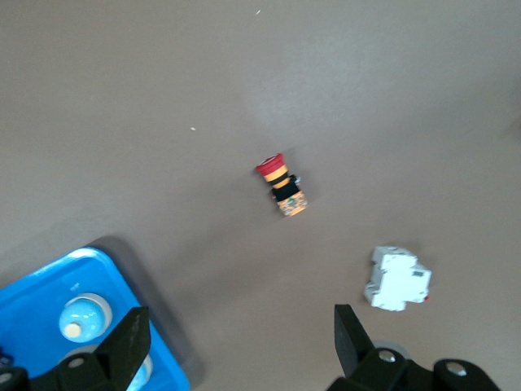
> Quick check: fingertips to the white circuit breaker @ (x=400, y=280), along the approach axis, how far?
It's 9.4 inches.
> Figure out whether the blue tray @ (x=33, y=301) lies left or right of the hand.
The blue tray @ (x=33, y=301)? left.
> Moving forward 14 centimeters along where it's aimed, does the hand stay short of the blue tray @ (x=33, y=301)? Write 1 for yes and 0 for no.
1
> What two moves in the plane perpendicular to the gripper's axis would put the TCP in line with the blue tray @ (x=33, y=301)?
Aligning the claw with the blue tray @ (x=33, y=301) in the end effector's frame takes 12.4 inches to the left and 4.8 inches down.
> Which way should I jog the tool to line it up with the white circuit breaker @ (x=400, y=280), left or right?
That's right.
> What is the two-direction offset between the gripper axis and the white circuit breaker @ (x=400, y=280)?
The gripper should go 7.7 inches to the right and 3.1 inches down.
